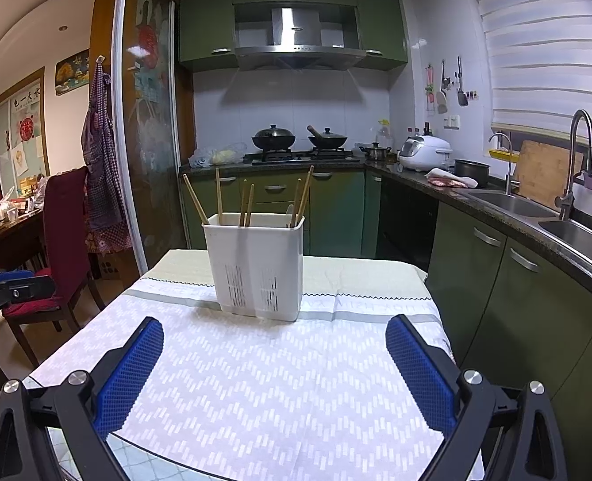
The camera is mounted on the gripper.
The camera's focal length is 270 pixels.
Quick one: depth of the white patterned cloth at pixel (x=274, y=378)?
I'd estimate 31.2 centimetres.
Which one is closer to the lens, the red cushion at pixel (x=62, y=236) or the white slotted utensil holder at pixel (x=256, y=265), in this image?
The white slotted utensil holder is the nearer one.
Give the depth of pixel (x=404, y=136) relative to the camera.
Depth: 200.0 centimetres.
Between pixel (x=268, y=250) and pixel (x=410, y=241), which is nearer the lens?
The closer one is pixel (x=268, y=250).
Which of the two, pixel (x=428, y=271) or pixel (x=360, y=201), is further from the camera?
Farther: pixel (x=360, y=201)
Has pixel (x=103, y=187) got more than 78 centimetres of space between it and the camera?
yes
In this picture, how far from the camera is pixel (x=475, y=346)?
Somewhere near 75.9 centimetres.
